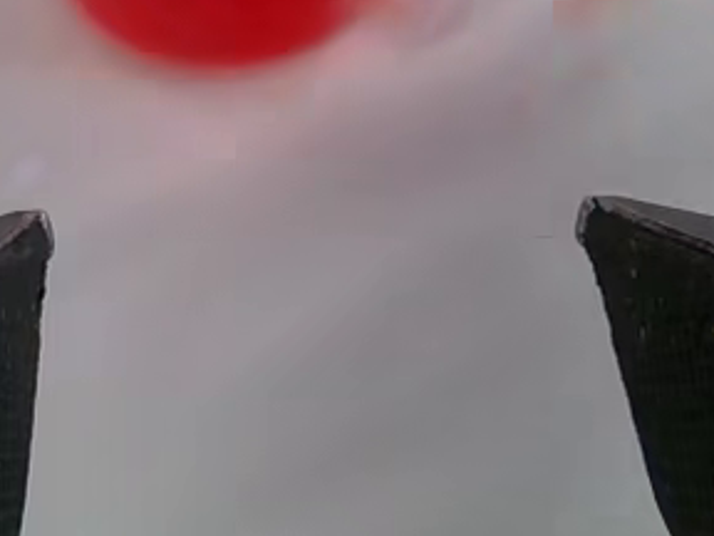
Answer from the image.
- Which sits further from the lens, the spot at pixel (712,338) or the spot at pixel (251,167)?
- the spot at pixel (251,167)
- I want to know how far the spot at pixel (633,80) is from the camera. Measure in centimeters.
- 24 cm
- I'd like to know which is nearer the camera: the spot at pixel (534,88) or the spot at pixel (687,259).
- the spot at pixel (687,259)
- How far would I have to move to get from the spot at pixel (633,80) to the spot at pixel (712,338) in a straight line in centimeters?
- 17 cm
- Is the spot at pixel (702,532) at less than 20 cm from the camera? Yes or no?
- yes
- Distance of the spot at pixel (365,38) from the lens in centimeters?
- 23 cm
